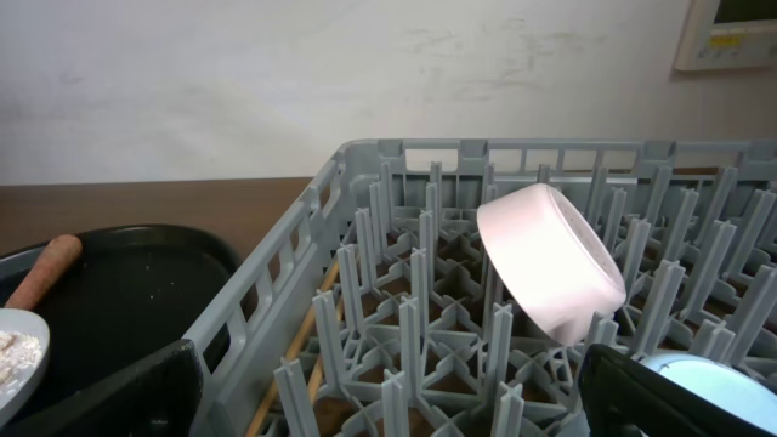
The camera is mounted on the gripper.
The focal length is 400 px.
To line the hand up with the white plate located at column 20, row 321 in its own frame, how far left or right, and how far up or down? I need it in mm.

left 326, then down 157

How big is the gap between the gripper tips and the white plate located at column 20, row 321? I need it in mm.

415

